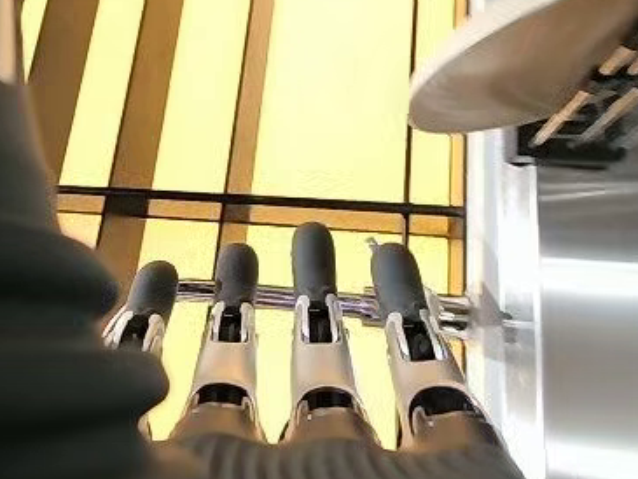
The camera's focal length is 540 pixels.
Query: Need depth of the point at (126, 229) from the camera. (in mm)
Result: 797 mm.
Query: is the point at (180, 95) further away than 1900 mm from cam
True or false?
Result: False.
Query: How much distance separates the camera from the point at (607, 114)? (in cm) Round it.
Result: 45 cm.
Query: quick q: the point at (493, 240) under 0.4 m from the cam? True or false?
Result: False.
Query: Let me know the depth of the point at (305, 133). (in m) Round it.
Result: 0.78 m.
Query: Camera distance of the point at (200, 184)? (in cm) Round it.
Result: 79 cm.
